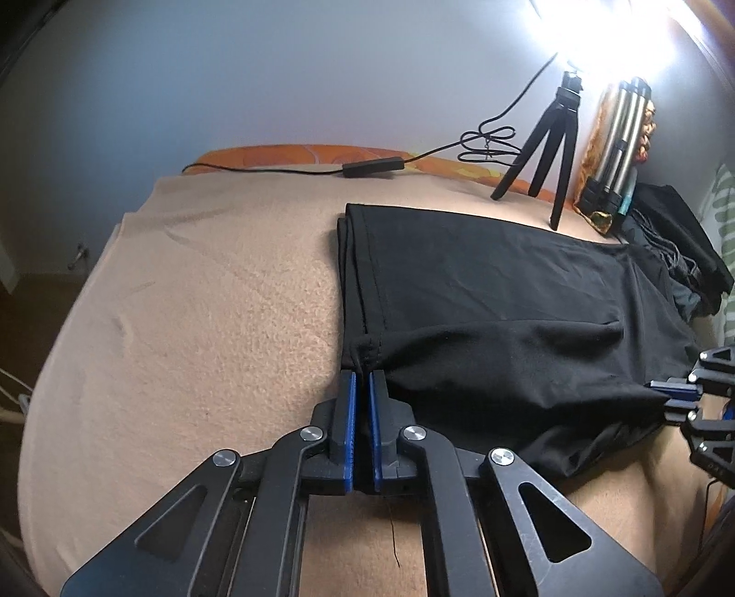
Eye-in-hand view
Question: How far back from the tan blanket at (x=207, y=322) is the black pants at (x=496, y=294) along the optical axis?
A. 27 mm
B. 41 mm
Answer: A. 27 mm

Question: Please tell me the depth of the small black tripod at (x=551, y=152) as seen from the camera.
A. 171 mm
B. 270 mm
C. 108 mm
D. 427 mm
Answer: B. 270 mm

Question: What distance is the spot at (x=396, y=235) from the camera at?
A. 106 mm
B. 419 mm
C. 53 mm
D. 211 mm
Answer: D. 211 mm

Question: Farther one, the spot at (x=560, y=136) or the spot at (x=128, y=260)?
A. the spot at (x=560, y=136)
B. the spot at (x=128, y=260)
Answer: A. the spot at (x=560, y=136)

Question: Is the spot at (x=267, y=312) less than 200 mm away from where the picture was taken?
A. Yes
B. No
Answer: A. Yes

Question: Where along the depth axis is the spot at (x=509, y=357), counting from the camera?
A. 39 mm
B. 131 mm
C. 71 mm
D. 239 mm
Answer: B. 131 mm

